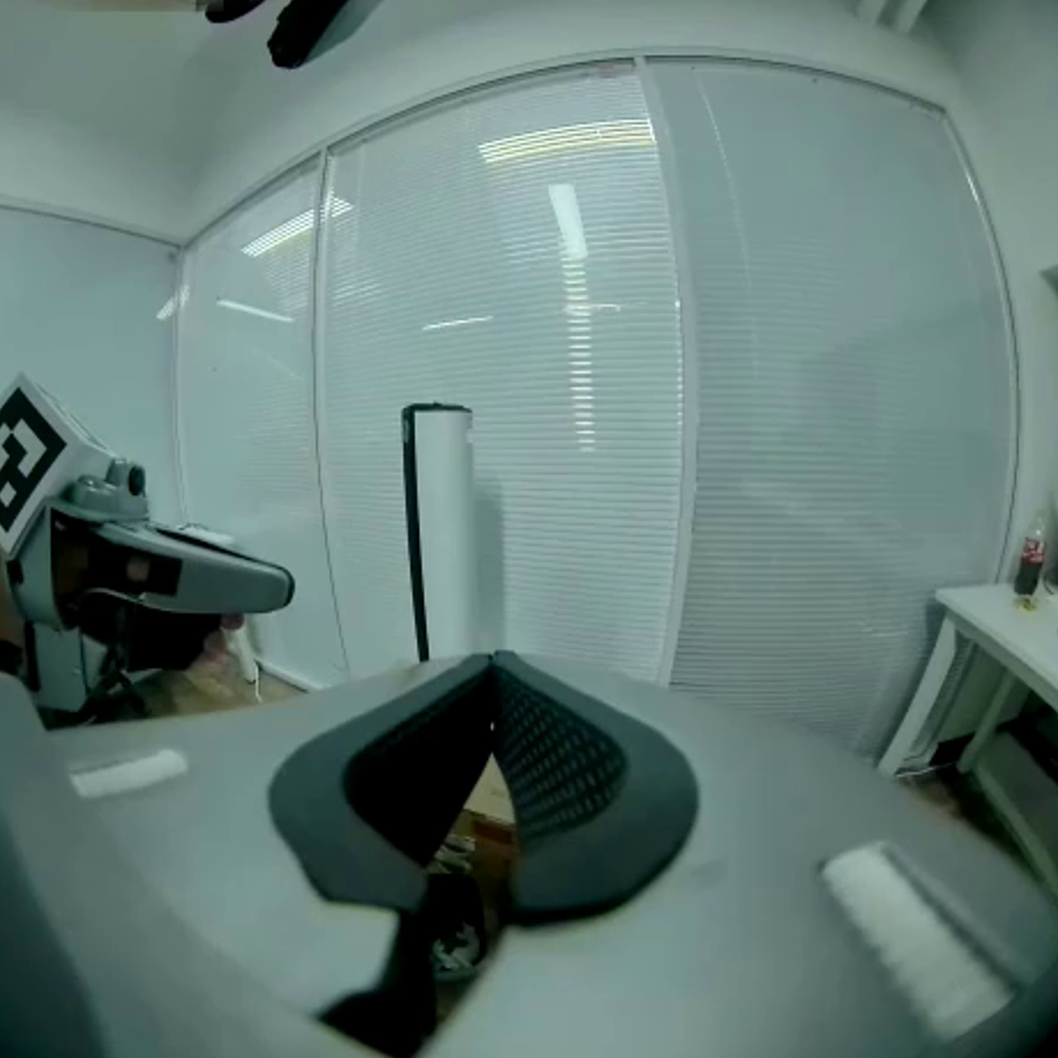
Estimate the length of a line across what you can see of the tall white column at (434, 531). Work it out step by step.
Real span ≈ 14.3 cm
Endpoints: (409, 533), (476, 528)
Span in pixels = √((476 − 409)² + (533 − 528)²) = 67 px
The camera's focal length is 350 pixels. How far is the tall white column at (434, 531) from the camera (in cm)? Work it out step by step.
Depth = focal length × real span / span in pixels = 350 × 14.3 / 67 = 74.7 cm
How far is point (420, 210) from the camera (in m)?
0.928
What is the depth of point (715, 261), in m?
0.705
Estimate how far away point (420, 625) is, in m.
0.771
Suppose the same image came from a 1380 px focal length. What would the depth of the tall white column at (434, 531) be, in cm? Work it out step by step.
Depth = focal length × real span / span in pixels = 1380 × 14.3 / 67 = 294.5 cm
